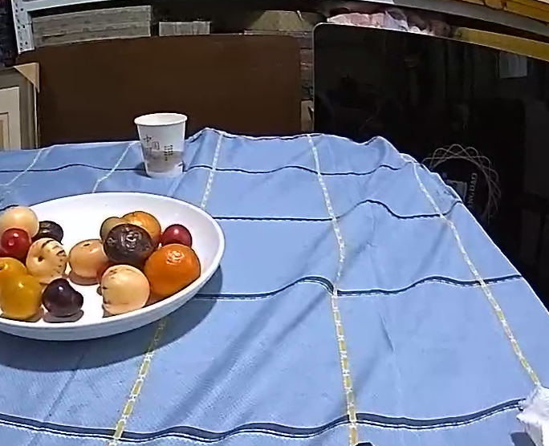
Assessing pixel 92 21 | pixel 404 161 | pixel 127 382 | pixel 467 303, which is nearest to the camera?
pixel 127 382

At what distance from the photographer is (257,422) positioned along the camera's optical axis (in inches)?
11.65

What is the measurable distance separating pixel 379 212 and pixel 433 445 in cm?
33.3

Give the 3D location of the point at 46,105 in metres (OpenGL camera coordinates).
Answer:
(-0.699, 0.401, -1.437)

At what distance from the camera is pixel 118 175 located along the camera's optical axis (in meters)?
0.700

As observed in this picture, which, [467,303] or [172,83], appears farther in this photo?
[172,83]

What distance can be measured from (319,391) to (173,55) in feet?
4.339

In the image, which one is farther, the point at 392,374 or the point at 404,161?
the point at 404,161

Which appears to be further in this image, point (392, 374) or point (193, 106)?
point (193, 106)

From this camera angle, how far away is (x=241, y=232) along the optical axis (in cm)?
54.5

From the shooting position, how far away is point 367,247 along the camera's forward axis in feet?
1.695

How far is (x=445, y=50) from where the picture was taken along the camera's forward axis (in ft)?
4.539

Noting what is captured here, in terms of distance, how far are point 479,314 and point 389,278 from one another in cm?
9.6

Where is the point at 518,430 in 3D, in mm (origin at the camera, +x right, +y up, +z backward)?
(178, -129, -292)

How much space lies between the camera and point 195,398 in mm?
312

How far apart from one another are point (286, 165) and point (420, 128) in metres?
0.864

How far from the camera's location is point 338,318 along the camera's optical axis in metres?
0.407

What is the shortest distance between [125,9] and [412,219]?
123.3 centimetres

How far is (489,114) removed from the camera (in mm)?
1460

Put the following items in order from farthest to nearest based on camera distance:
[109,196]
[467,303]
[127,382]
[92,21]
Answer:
[92,21] > [109,196] > [467,303] > [127,382]

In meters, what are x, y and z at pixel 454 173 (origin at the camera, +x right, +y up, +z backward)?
(0.583, 0.172, -1.516)

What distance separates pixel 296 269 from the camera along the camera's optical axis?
465 mm

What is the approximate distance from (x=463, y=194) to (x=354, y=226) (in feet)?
3.732
